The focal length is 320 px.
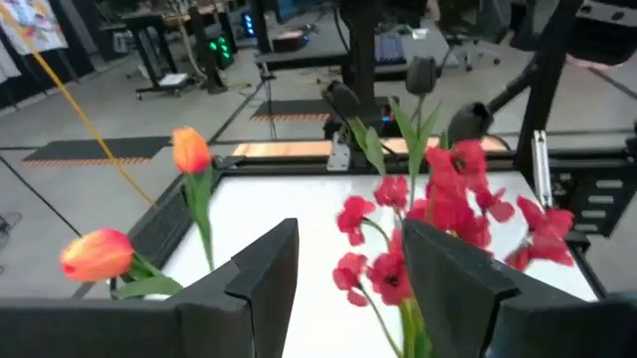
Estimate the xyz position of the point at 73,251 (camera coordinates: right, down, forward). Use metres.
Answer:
(-0.171, 0.048, 0.220)

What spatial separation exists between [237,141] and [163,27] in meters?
2.215

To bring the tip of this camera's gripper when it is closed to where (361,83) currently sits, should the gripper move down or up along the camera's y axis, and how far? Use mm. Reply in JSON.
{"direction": "up", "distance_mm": 214}

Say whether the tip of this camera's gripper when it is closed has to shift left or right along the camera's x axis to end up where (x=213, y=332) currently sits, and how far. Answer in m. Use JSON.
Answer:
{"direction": "left", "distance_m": 0.024}

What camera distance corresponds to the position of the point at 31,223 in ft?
7.596

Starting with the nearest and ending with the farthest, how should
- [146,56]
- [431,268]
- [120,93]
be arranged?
[431,268]
[146,56]
[120,93]

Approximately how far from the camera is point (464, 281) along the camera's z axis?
0.069 metres

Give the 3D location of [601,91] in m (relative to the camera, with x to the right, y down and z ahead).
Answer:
(2.408, -0.775, 2.741)

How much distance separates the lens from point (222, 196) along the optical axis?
788mm

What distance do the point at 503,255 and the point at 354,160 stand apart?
381mm

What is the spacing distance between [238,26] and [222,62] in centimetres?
87.6

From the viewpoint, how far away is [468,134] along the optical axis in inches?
11.71

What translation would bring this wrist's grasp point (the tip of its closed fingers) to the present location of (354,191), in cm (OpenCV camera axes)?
(6.7, 0.2, 63.3)

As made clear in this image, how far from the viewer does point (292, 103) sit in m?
3.390

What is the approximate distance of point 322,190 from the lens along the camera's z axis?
2.486ft

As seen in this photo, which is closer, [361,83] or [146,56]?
[361,83]

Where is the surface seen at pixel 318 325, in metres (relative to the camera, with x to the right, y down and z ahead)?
(-0.003, 0.216, 0.485)

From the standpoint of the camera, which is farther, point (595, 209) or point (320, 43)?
point (320, 43)

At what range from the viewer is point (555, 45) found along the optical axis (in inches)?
9.76

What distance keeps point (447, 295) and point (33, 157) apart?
4.221m

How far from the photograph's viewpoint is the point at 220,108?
3.568 meters

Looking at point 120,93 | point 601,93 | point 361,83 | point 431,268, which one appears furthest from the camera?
point 120,93

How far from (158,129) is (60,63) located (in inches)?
115.48

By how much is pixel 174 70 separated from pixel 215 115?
149.0 centimetres

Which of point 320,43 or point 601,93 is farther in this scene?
point 601,93

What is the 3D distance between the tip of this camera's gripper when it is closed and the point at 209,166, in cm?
26.6

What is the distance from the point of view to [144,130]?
3.331m
